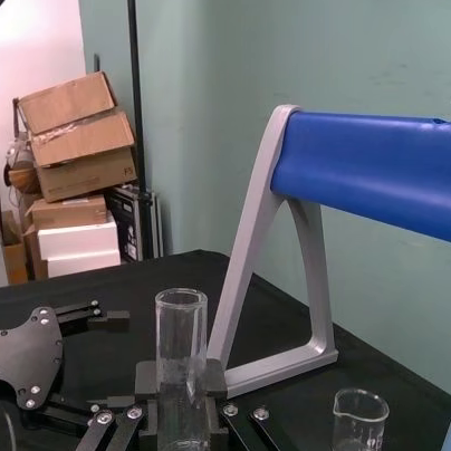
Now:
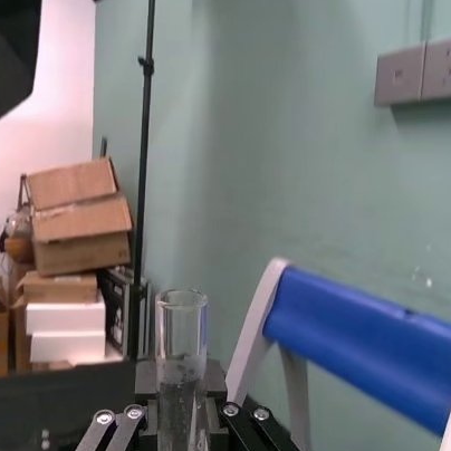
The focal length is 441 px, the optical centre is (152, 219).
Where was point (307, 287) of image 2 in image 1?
[317, 126]
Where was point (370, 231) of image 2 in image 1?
[384, 99]
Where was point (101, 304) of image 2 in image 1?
[111, 223]
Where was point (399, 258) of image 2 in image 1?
hidden
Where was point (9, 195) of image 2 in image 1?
[7, 129]
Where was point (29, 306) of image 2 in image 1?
[40, 232]
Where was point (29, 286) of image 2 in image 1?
[37, 212]
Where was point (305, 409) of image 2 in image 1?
[322, 271]
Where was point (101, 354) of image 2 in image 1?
hidden
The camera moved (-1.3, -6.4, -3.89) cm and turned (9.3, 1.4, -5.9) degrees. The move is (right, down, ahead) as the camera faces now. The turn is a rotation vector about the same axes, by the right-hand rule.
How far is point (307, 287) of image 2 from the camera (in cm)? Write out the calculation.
In image 1: (317, 126)
Lens distortion: small
Corrected for the turn = (317, 126) rotated by (-9.3, -1.4, 5.9) degrees = (307, 216)
Shift in y = 216 - 287 = -71 px
Pixels from centre = 216 - 219 = -3 px
Depth = (focal length * move down - pixels from centre * move ahead) / shift = (441 * (-6.4) - (-3) * (-3.89)) / (-71) = (-2822.4 - 11.67) / (-71) = -2834.07 / (-71) = 39.9 cm
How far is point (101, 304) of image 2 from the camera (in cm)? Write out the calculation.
In image 1: (111, 223)
Lens distortion: small
Corrected for the turn = (111, 223) rotated by (-9.3, -1.4, 5.9) degrees = (96, 290)
Shift in y = 290 - 304 = -14 px
Pixels from centre = 290 - 219 = 71 px
Depth = (focal length * move down - pixels from centre * move ahead) / shift = (441 * (-6.4) - 71 * (-3.89)) / (-14) = (-2822.4 - (-276.19)) / (-14) = -2546.21 / (-14) = 181.9 cm
